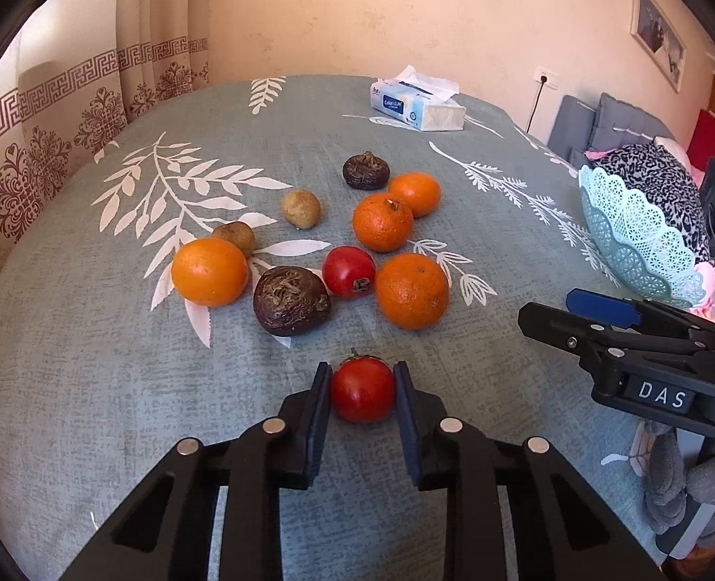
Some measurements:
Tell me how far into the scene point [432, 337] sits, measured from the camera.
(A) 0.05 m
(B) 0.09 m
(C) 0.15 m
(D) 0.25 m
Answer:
C
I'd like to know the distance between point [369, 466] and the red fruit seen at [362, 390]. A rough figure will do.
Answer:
0.03 m.
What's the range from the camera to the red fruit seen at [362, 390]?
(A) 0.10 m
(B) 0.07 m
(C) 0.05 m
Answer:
A
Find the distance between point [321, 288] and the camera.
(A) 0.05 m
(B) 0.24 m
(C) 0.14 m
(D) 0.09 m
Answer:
C
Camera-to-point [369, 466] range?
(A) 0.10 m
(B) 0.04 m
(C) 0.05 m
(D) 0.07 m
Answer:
A
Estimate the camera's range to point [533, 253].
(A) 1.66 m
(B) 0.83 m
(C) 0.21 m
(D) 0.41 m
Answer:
C
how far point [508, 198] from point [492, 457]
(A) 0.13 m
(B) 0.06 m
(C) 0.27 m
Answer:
C
